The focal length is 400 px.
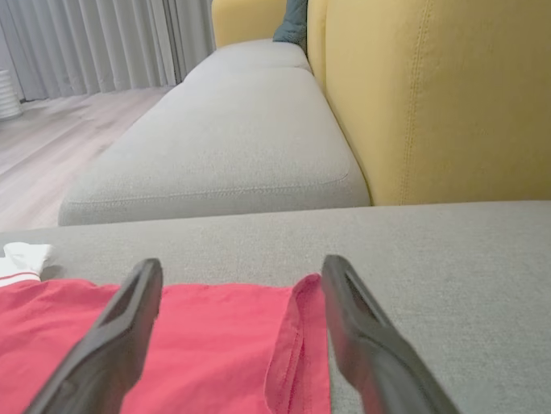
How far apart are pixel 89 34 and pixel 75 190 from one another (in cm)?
353.1

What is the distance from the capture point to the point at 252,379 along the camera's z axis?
250 mm

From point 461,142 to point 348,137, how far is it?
0.383 m

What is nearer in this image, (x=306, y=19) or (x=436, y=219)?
(x=436, y=219)

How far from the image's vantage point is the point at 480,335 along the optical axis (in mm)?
286

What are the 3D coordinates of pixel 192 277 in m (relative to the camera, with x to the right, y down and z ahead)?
(-0.078, 0.065, 0.361)

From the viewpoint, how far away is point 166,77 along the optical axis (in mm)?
3742

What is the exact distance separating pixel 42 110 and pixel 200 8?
5.393ft

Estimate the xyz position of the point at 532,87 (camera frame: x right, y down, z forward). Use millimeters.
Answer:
(313, -145, 522)

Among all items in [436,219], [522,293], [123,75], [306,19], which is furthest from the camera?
[123,75]

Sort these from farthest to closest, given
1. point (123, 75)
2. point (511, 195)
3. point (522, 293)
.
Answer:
point (123, 75) > point (511, 195) > point (522, 293)

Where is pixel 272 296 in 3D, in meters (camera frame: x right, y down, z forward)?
(-0.003, 0.074, 0.325)

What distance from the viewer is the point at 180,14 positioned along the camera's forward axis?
3548 millimetres

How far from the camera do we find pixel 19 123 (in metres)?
2.948

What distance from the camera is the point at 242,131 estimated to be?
2.765 ft

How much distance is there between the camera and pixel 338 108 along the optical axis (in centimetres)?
110.9

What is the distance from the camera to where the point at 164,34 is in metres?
3.555

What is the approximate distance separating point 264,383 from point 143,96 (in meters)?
3.475

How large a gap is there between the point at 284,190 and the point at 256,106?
426 mm

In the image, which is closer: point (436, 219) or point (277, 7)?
point (436, 219)

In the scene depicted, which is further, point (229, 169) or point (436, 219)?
point (229, 169)

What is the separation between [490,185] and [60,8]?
406.0 cm

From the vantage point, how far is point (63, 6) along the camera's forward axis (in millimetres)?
3481
